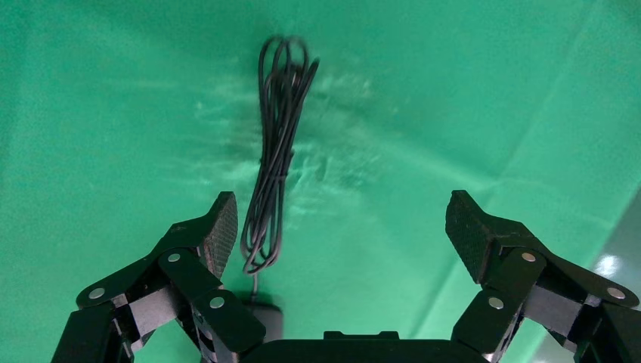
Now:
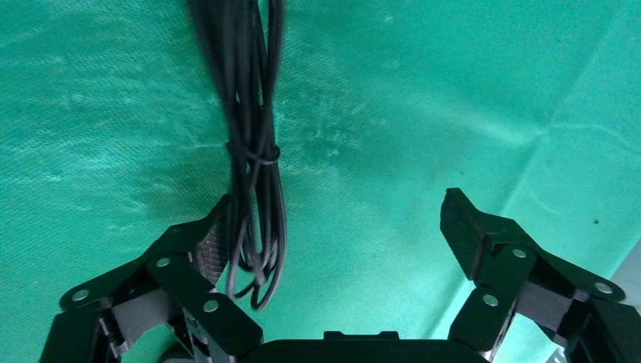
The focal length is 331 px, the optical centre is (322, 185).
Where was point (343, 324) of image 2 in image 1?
[357, 317]
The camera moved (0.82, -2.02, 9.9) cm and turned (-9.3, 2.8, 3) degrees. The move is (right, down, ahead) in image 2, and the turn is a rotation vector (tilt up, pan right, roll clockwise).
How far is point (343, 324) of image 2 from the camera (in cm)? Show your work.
Match in image 1: (357, 317)
Lens distortion: small
Corrected for the turn = (357, 317) rotated by (9.3, -2.8, -3) degrees = (345, 256)
Disparity in y = 256 - 324 = -68 px
Pixels from centre = 256 - 185 = 71 px
Depth = (focal length × move down - pixels from centre × move ahead) / disparity = (331 × (-2.02) - 71 × 9.9) / (-68) = (-668.62 - 702.9) / (-68) = -1371.52 / (-68) = 20.2 cm
